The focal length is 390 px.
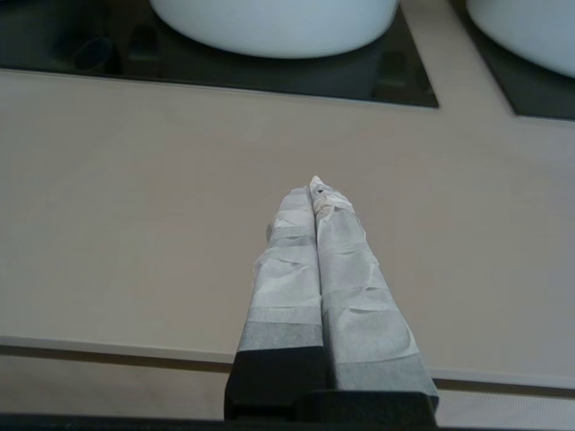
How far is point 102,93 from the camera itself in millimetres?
373

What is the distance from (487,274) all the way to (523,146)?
0.16 meters

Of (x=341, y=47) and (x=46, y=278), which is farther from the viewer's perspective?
(x=341, y=47)

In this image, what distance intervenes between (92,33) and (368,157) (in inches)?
13.74

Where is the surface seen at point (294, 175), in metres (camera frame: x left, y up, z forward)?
(-0.006, 0.033, 0.320)

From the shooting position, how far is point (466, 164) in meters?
0.34

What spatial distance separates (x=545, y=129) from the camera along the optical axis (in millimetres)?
385

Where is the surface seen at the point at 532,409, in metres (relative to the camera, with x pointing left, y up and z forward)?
(-0.147, -0.116, 0.231)

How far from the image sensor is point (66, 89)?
37.1cm

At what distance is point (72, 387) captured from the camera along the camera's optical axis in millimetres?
226

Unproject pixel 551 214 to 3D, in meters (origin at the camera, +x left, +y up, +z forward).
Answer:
(-0.213, 0.001, 0.313)

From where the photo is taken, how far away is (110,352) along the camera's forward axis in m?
0.22

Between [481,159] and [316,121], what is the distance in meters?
0.15

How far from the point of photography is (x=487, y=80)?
17.19 inches

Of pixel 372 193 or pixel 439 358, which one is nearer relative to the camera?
pixel 439 358

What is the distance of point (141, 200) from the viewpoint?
11.49 inches

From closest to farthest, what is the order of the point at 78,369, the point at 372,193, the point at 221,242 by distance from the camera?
the point at 78,369 → the point at 221,242 → the point at 372,193

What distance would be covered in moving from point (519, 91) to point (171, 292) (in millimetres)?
414

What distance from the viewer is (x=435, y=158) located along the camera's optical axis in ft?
1.13

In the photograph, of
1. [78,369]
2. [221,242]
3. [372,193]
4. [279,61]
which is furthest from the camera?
[279,61]

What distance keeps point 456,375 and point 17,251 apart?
29.1cm

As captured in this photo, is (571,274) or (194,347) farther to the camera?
(571,274)

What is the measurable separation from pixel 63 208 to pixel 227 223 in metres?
0.12
